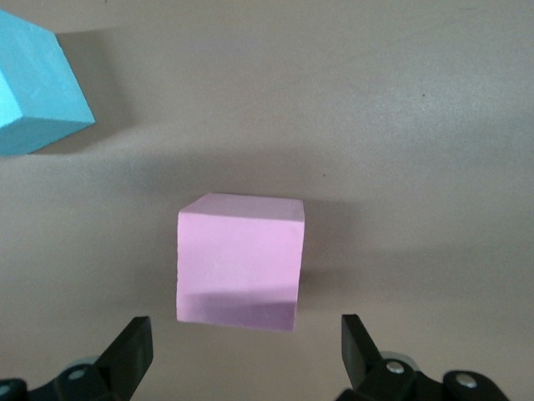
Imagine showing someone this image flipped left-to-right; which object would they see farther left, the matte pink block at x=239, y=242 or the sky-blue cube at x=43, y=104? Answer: The matte pink block
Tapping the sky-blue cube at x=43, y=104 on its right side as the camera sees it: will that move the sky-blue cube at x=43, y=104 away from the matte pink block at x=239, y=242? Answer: Yes
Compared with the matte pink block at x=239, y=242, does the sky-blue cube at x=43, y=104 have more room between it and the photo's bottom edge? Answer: Yes
